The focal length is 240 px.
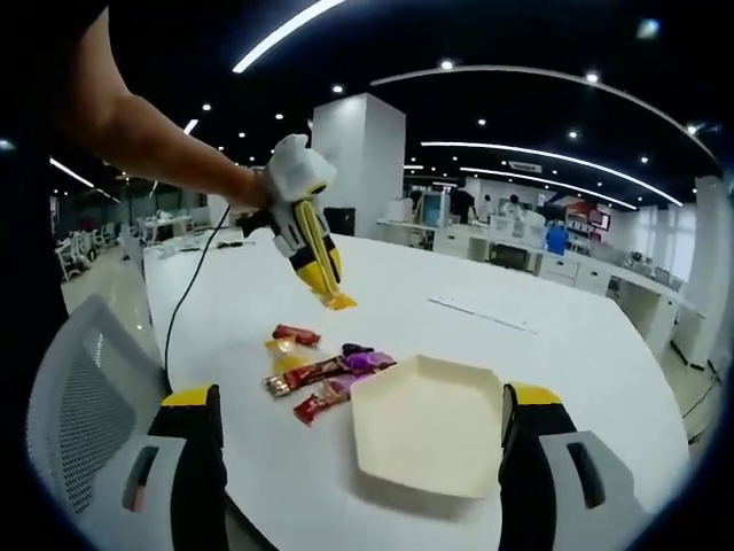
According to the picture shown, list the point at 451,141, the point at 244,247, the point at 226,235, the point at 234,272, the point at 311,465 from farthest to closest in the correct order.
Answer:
the point at 451,141
the point at 226,235
the point at 244,247
the point at 234,272
the point at 311,465

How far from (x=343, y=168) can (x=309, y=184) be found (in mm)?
2963

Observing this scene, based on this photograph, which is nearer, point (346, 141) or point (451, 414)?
point (451, 414)

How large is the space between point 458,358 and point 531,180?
6896mm

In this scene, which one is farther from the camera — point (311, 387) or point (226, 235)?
point (226, 235)

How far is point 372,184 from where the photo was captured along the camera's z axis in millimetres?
2968

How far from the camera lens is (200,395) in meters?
0.077

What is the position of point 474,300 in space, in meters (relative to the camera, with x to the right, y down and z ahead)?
(0.310, 0.055, 0.621)

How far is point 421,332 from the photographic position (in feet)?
1.493

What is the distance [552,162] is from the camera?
3907 mm

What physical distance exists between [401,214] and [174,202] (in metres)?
5.611

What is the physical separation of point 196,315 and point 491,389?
0.580 metres

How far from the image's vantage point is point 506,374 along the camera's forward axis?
0.322 meters

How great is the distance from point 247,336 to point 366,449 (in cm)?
30.3

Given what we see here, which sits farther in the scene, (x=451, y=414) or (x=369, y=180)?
(x=369, y=180)

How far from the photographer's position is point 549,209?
14.027 ft

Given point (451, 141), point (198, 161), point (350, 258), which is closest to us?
point (198, 161)

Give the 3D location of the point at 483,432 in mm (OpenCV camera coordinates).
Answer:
(142, 178, 217)

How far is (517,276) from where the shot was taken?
2.927 ft

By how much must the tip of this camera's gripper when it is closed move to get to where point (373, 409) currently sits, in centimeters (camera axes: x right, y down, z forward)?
(0.1, 9.9, 13.3)

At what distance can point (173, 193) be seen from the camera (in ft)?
14.520

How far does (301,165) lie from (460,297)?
54.9 cm

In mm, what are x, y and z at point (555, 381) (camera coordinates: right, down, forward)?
(325, 170, 283)

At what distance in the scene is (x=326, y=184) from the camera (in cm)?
27.7

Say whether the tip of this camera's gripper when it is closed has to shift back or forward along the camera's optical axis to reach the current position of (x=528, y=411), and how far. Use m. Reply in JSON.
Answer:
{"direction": "back", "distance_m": 0.058}

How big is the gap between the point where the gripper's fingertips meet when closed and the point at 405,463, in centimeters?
14.4

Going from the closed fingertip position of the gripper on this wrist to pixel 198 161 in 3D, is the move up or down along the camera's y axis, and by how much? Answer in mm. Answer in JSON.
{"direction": "up", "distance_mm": 209}
